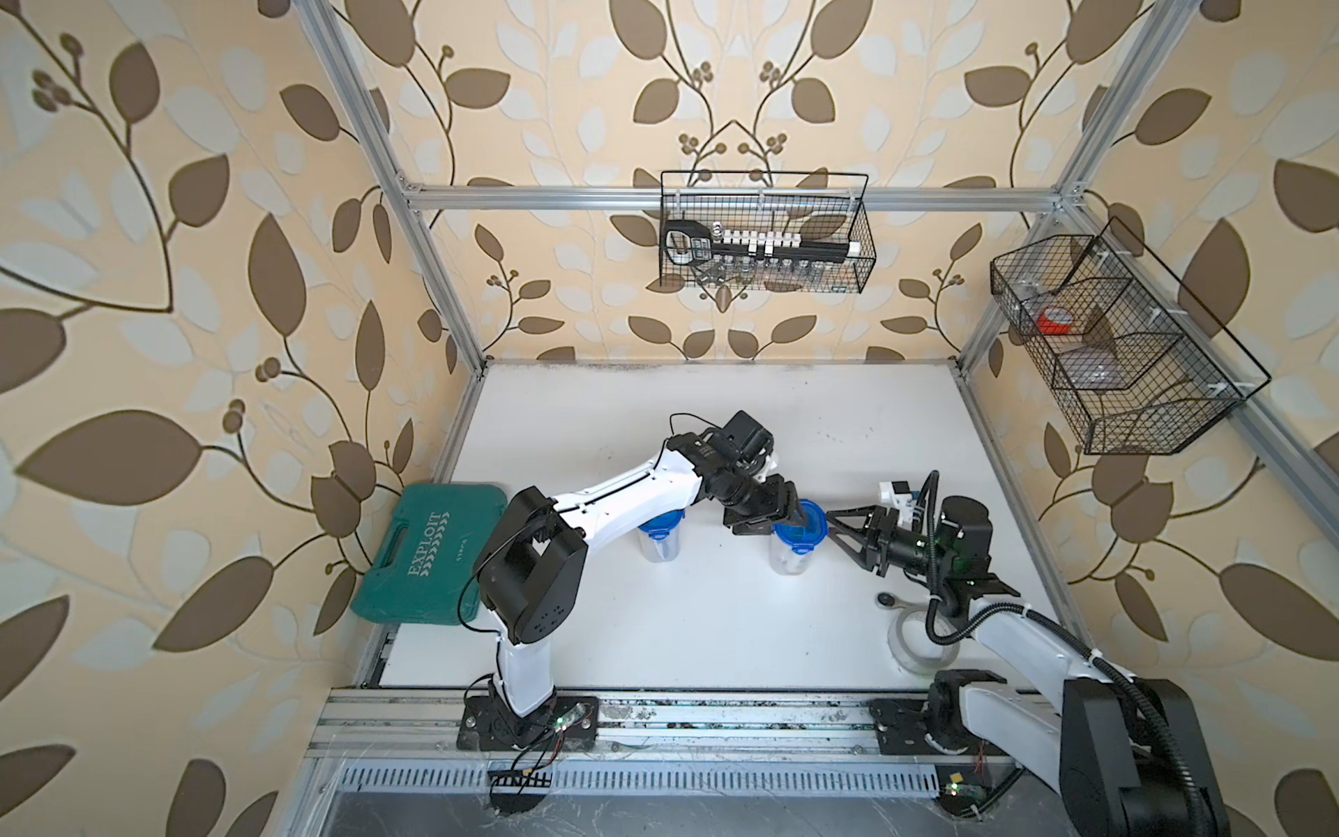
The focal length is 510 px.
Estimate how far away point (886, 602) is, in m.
0.853
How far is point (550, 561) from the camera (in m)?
0.469
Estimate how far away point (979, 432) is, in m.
1.119
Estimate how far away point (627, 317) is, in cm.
116.0
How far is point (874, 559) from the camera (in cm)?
75.7
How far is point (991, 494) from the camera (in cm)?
102.2
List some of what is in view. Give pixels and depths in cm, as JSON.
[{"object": "left clear toiletry cup", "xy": [658, 550], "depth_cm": 87.6}]
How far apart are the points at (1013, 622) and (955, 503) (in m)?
0.172
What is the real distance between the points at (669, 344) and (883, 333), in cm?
49.7
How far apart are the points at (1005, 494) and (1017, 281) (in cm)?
41.5
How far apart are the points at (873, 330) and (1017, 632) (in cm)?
77.1
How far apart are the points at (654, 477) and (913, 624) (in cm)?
55.9
